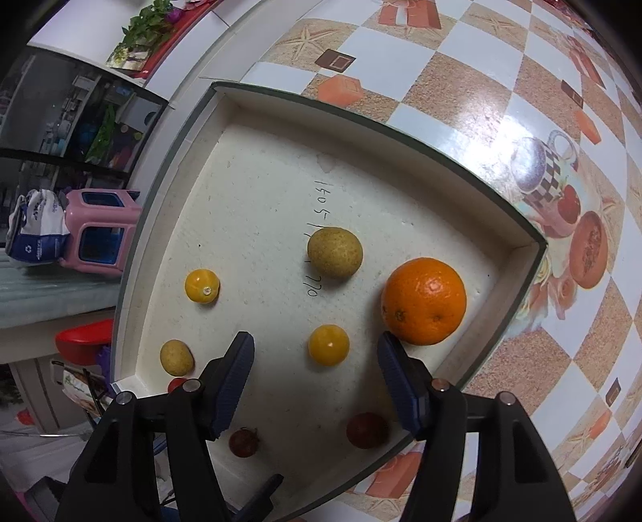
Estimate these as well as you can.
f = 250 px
the yellow fruit seen at (328, 345) depth estimate (mm): 117
true width of the yellow fruit seen at (328, 345) (mm): 21
